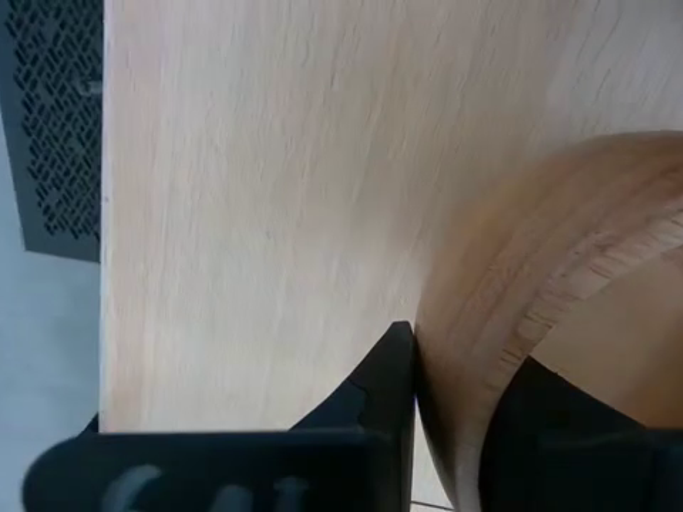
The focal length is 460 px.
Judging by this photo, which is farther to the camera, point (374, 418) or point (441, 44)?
point (441, 44)

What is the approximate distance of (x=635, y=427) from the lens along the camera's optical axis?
5.6 cm

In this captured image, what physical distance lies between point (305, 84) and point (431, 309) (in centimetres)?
6.9

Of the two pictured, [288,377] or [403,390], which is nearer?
[403,390]

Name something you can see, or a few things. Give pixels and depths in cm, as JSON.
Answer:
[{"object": "wooden cup", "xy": [615, 270], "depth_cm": 6.4}, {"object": "shelf board", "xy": [246, 199], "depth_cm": 13.6}]

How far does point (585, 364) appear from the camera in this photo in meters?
0.13

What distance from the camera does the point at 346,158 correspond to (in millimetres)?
128

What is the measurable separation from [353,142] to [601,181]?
0.07 metres

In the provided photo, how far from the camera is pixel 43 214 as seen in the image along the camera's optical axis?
59.9 centimetres

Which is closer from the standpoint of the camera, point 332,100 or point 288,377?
point 332,100

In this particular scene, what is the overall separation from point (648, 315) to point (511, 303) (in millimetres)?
81

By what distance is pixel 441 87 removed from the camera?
0.386 ft

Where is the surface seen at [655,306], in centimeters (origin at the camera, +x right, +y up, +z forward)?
(8.9, -1.4, 12.1)

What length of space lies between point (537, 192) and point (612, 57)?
0.190 ft

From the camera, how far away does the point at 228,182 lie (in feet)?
0.44

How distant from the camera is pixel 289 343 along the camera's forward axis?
0.504 feet

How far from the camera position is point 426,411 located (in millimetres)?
86

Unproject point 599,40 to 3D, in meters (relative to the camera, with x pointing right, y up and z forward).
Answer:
(0.064, 0.054, 0.108)
